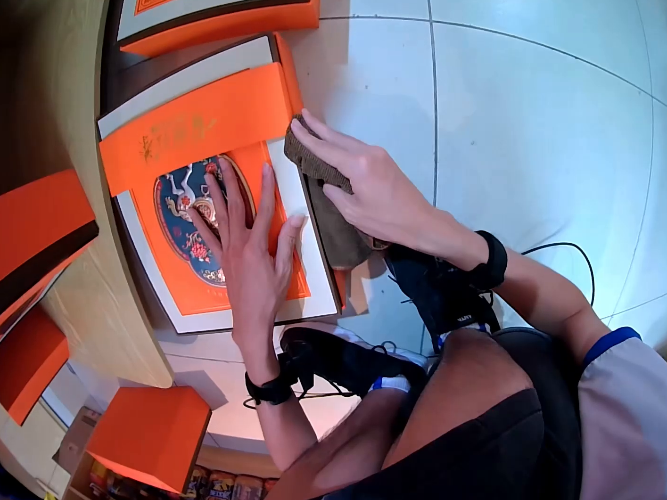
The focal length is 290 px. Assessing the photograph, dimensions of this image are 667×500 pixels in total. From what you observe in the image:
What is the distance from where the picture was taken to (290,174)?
301 mm

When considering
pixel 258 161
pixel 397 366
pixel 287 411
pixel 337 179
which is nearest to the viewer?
pixel 337 179

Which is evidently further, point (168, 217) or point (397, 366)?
point (397, 366)

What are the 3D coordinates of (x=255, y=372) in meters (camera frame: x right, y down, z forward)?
(-0.092, 0.143, 0.308)

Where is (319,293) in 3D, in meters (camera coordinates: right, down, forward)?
(-0.017, 0.054, 0.358)

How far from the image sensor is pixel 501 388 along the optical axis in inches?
6.06

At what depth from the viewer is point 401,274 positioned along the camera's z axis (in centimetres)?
40.6

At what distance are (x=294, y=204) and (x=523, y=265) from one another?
10.23 inches

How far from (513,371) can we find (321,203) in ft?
0.811

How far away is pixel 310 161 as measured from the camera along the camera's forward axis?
0.258 m

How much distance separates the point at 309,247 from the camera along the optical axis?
13.16 inches

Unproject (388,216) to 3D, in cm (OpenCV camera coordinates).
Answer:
(4.8, -3.0, 25.0)

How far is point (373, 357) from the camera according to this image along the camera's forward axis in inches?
17.75

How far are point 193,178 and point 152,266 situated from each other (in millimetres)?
149

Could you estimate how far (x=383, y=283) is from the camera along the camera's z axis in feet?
1.559

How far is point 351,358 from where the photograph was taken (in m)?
0.461

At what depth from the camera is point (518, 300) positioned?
27.4 cm

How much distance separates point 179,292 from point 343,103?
0.351 metres

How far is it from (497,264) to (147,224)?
16.49 inches

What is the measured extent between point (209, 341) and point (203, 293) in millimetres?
233

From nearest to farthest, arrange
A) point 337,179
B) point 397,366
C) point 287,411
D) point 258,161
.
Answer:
point 337,179 → point 258,161 → point 287,411 → point 397,366

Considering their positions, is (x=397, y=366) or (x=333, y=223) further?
(x=397, y=366)
